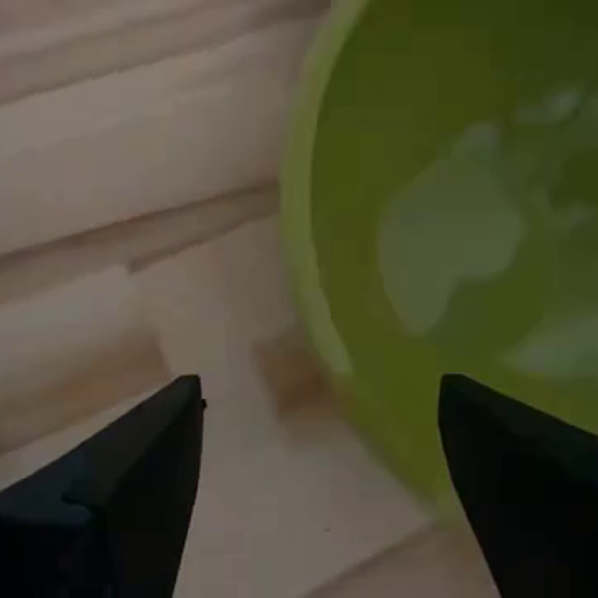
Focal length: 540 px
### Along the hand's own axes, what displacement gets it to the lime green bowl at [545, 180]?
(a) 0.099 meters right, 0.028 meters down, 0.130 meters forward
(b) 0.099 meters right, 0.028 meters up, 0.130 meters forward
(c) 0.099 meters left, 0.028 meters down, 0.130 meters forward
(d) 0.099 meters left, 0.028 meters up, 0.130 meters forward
b

